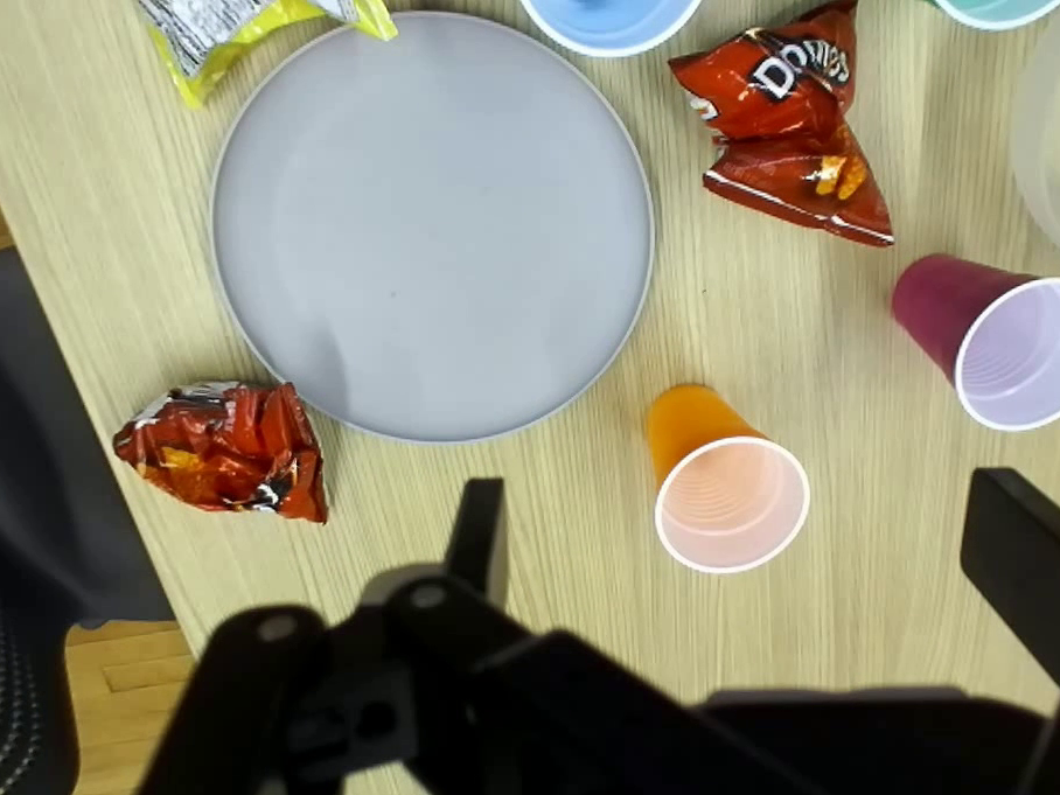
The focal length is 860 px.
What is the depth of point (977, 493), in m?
0.157
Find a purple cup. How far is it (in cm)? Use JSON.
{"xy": [942, 311], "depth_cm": 51.0}
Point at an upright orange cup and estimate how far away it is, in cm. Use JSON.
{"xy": [680, 437], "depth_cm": 52.2}
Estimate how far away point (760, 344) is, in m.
0.588
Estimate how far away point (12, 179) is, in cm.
49.9
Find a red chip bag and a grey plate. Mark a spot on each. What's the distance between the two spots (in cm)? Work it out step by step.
Red chip bag: pixel (224, 450), depth: about 51.4 cm
Grey plate: pixel (433, 234), depth: about 52.9 cm
Gap in the image plane: about 18.1 cm
Depth gap = 52.9 - 51.4 = 1.5 cm
Distance = sqrt(gap in the image plane^2 + depth gap^2) = sqrt(18.1^2 + 1.5^2) = 18.2 cm
